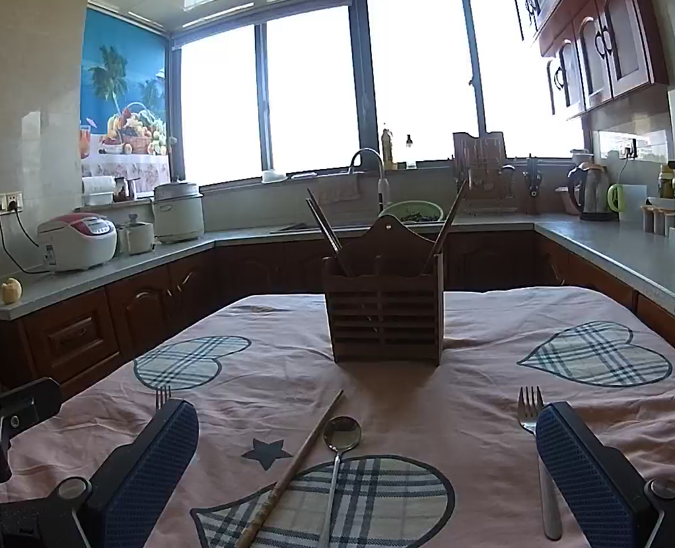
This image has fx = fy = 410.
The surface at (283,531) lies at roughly 0.248 m from the camera.
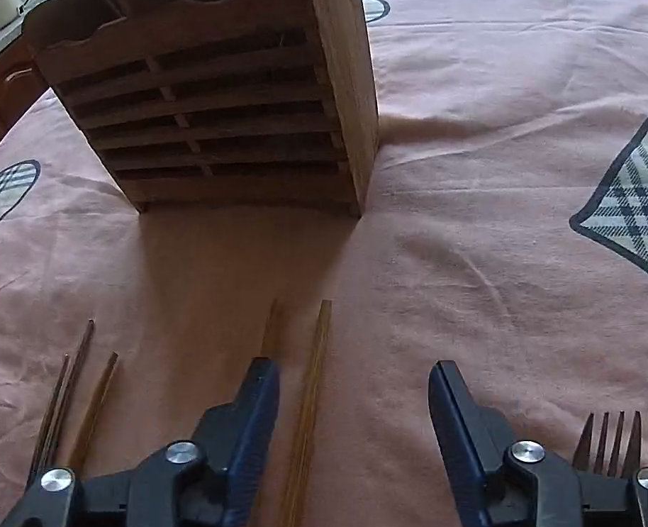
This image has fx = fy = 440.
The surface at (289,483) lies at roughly 0.137 m from the camera.
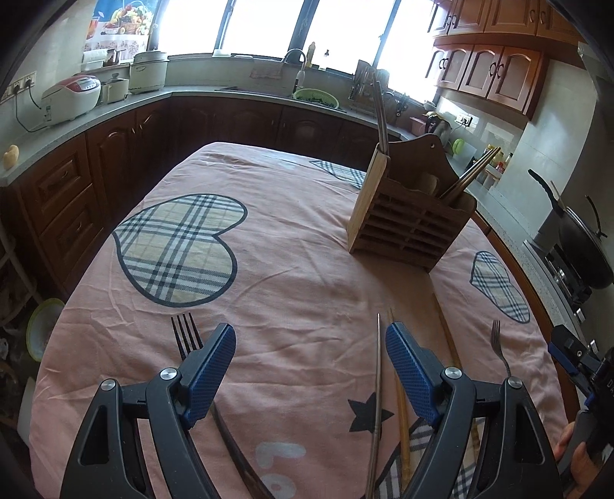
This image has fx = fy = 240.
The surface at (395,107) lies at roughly 1.399 m from the camera.
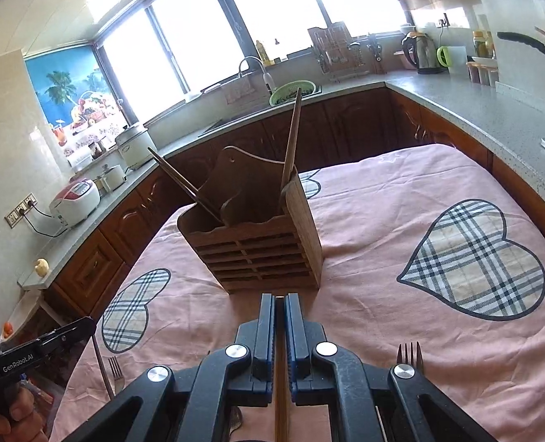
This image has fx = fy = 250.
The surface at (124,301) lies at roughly 0.450 m from the camera.
